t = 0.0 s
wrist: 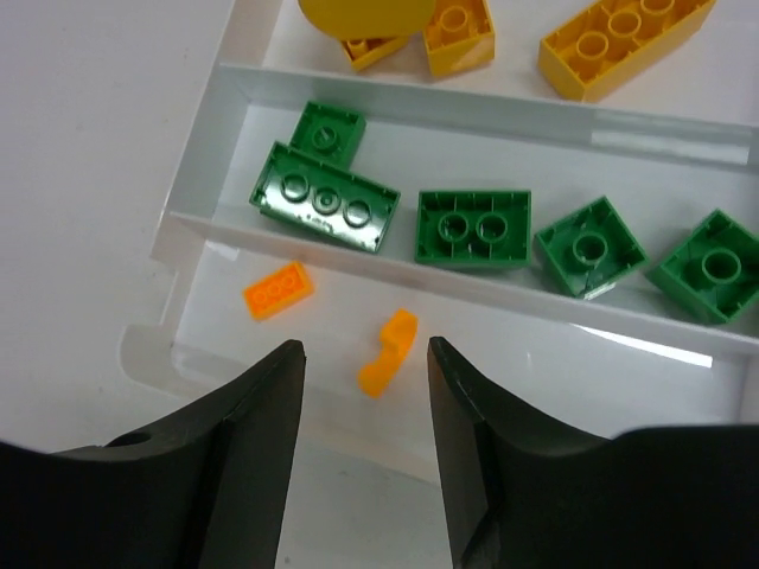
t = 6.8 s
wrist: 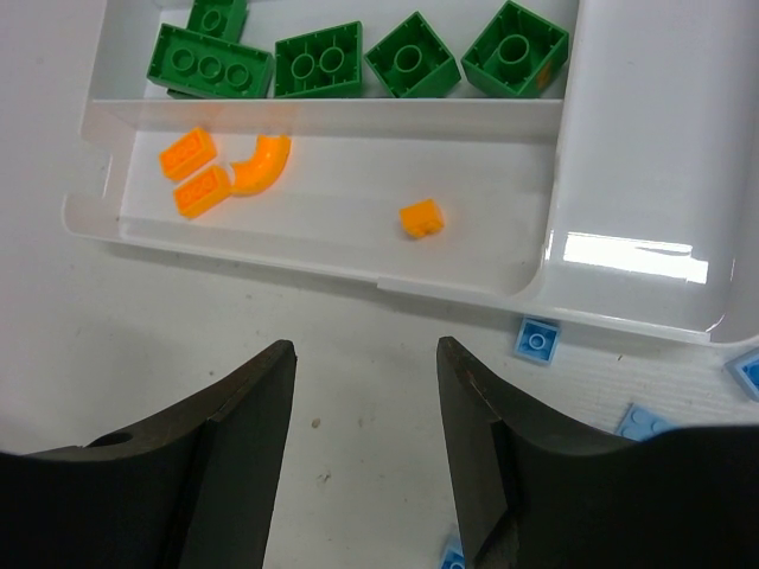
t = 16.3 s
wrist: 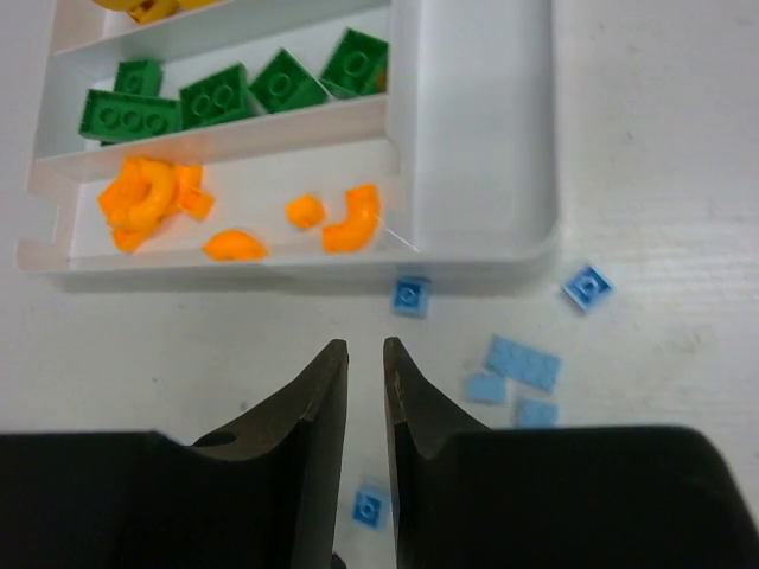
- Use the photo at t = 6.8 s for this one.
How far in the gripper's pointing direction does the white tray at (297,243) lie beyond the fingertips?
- 4 in or so.
